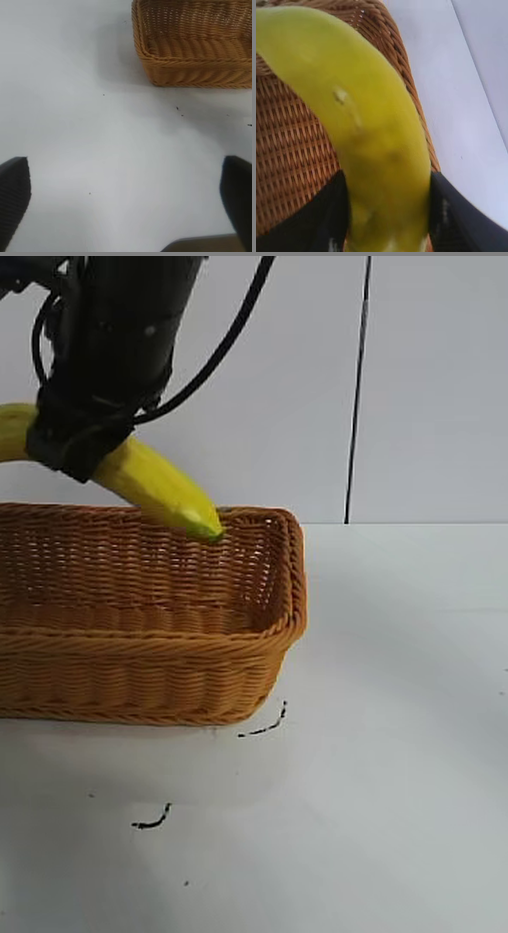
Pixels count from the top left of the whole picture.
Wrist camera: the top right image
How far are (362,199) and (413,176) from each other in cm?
2.1

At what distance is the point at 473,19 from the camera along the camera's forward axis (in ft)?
1.16

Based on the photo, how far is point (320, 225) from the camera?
0.252 feet

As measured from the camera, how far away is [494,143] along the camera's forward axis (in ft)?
1.14

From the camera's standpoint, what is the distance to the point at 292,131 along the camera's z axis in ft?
0.78

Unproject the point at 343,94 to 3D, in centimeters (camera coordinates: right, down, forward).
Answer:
(-1.3, -1.1, 9.0)

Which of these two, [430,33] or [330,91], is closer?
[330,91]

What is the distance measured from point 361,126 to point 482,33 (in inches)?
12.80

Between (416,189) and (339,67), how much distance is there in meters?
0.05

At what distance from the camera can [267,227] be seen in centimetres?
22.4

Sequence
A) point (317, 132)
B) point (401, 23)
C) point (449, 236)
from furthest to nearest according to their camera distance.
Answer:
point (401, 23) > point (317, 132) > point (449, 236)

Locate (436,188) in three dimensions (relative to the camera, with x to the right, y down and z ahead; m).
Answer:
(0.021, 0.024, 0.103)

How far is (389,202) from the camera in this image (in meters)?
0.10

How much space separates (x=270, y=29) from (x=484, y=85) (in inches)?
12.24

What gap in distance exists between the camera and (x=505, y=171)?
0.34 meters

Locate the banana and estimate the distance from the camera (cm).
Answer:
[371, 142], 9.3 cm

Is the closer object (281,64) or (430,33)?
(281,64)

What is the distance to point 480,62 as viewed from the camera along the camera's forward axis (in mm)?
350
